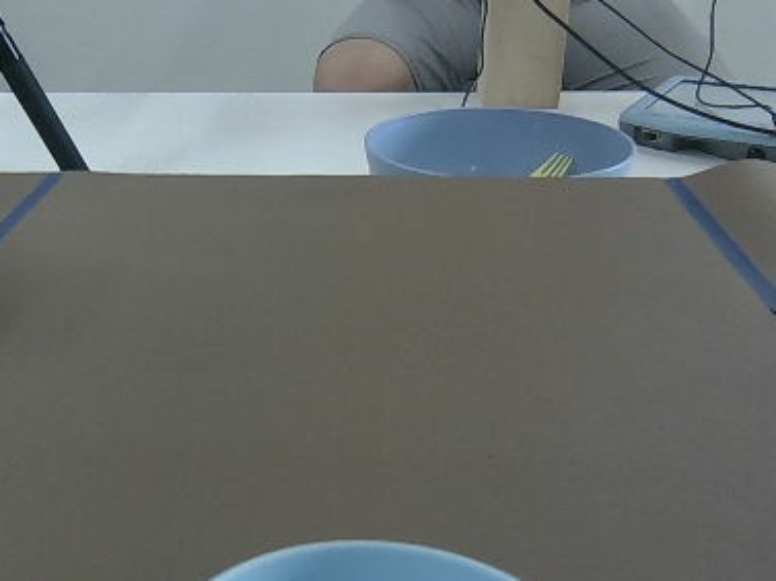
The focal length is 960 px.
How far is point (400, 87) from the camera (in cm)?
129.7
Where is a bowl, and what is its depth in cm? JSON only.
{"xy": [503, 143], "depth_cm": 78.8}
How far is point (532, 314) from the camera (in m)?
0.441
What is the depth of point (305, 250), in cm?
51.6
